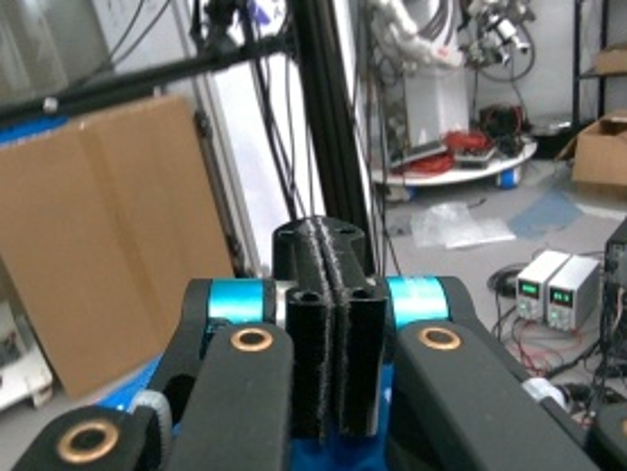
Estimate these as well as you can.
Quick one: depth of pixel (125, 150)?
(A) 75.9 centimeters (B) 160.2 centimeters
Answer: B
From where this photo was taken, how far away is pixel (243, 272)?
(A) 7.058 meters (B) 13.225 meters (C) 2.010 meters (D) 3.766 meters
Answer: C
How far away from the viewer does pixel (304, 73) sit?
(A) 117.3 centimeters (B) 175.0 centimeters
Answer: A
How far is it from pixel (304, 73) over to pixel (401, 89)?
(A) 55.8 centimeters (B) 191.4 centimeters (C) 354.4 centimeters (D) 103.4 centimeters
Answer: B
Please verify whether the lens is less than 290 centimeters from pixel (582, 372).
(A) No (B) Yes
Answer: B
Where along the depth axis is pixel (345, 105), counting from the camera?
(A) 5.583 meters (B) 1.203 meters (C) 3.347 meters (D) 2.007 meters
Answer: B
